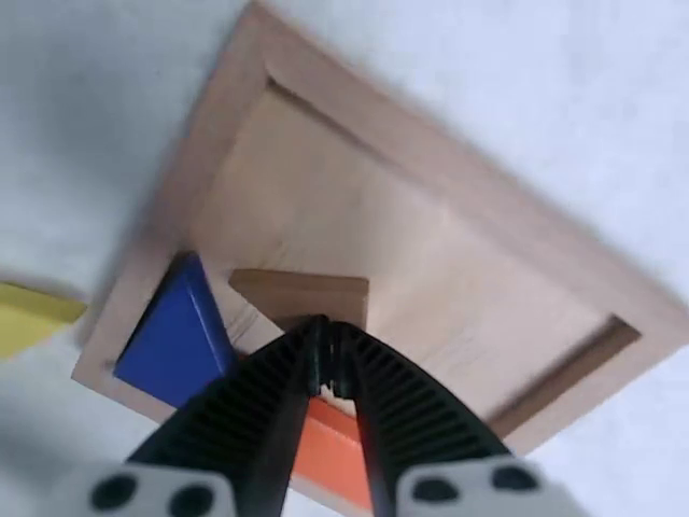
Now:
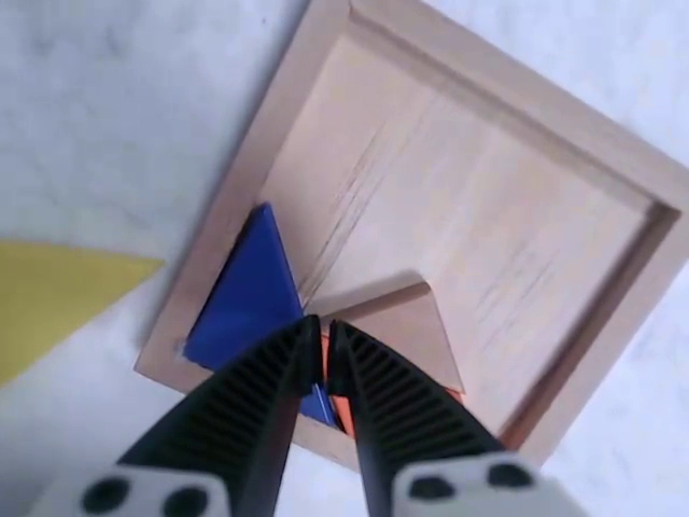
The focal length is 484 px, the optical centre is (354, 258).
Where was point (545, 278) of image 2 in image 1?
[485, 359]
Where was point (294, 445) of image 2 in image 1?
hidden
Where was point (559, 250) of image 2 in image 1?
[504, 337]
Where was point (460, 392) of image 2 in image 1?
hidden
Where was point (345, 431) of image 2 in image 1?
hidden
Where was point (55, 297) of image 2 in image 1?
out of view
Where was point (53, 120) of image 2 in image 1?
out of view
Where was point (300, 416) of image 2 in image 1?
hidden
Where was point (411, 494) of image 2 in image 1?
on the gripper
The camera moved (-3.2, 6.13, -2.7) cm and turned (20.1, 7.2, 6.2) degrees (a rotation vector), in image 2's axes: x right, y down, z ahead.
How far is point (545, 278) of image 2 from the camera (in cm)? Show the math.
Same point in image 1: (485, 359)
Lens distortion: small
Without the rotation = (485, 359) rotated by (-20.1, -7.2, -6.2) degrees = (456, 538)
Shift in y = 538 - 278 = 260 px
Pixels from centre = 538 - 258 = 280 px
Depth = (focal length × move down - pixels from centre × move ahead) / shift = (484 × 6.13 - 280 × (-2.7)) / 260 = (2966.92 - (-756)) / 260 = 3722.92 / 260 = 14.3 cm
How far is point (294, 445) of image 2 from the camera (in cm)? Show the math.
Same point in image 1: hidden, so can't triangulate
Estimated depth ≈ 15.6 cm
